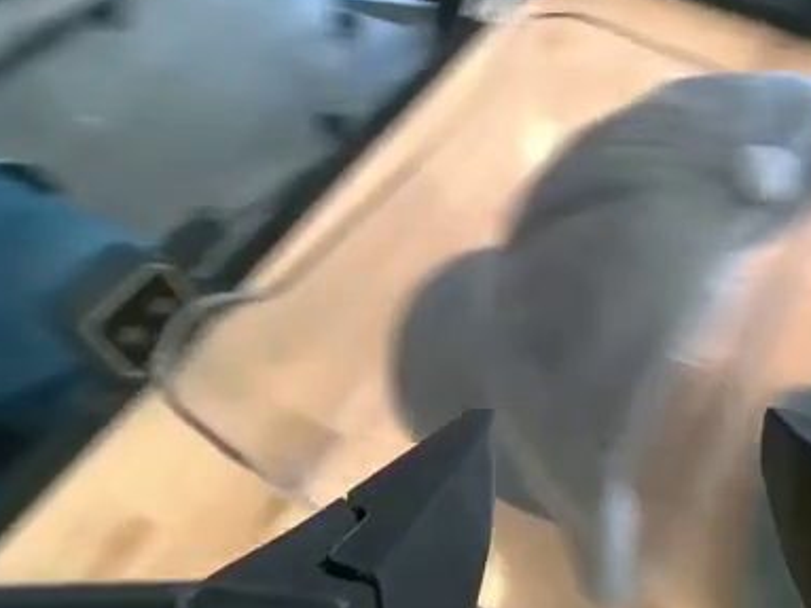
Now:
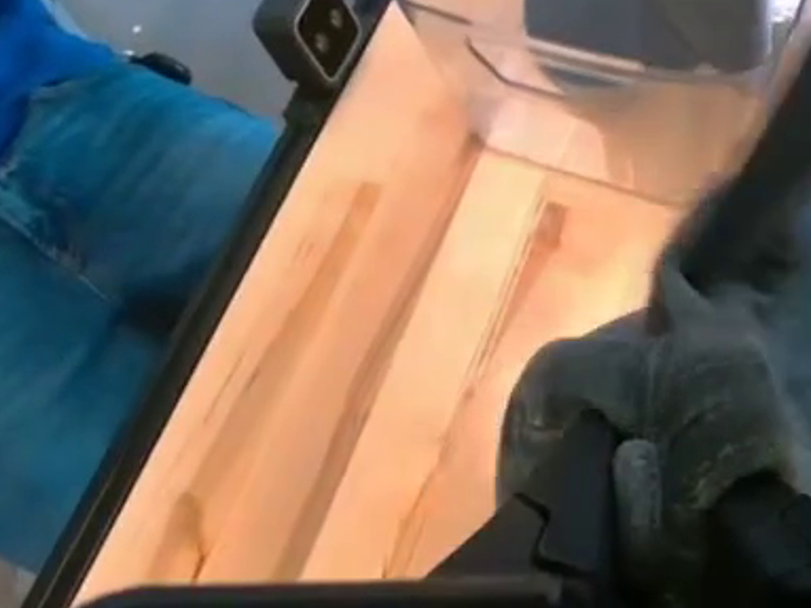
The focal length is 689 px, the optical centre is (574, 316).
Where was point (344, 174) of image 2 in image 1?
[115, 499]
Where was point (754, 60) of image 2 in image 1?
[594, 588]
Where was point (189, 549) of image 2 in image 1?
out of view
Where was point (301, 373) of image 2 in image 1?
out of view
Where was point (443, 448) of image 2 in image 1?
out of view
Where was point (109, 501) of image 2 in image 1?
out of view
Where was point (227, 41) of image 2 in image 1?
[178, 153]
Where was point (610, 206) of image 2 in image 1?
out of view
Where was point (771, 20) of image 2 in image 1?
[621, 548]
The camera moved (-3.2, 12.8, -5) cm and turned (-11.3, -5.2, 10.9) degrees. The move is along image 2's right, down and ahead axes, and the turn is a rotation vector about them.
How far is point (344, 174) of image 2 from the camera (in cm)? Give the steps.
Match in image 1: (115, 499)
Lens distortion: small
Corrected for the turn = (115, 499) rotated by (11.3, 5.2, -10.9) degrees = (242, 424)
Disparity in y = 424 - 174 = 250 px
Pixels from centre = 424 - 316 = 108 px
Depth = (focal length · move down - pixels from centre · move ahead) / disparity = (689 · 12.8 - 108 · (-5)) / 250 = (8819.2 - (-540)) / 250 = 9359.2 / 250 = 37.4 cm
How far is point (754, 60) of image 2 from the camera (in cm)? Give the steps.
Match in image 1: (594, 588)
Lens distortion: small
Corrected for the turn = (594, 588) rotated by (11.3, 5.2, -10.9) degrees = (690, 429)
Disparity in y = 429 - 60 = 369 px
Pixels from centre = 429 - 316 = 113 px
Depth = (focal length · move down - pixels from centre · move ahead) / disparity = (689 · 12.8 - 113 · (-5)) / 369 = (8819.2 - (-565)) / 369 = 9384.2 / 369 = 25.4 cm
